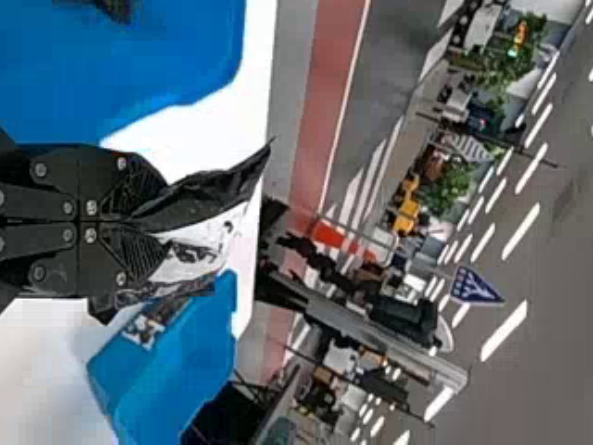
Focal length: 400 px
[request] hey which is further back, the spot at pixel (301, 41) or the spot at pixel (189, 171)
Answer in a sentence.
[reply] The spot at pixel (301, 41) is farther.
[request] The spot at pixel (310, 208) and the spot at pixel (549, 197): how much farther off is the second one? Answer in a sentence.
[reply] Depth difference is 209 centimetres.
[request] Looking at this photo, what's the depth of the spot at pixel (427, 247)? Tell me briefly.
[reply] Close to 1232 centimetres.
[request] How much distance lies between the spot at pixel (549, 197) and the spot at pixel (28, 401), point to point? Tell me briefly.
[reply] Estimated: 722 centimetres.
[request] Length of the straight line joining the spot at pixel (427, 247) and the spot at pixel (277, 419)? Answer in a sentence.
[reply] It's about 1063 centimetres.
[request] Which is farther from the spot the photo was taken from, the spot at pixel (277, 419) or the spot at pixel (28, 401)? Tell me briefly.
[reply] The spot at pixel (277, 419), I'd say.
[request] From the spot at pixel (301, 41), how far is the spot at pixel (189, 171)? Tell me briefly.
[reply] 207 centimetres
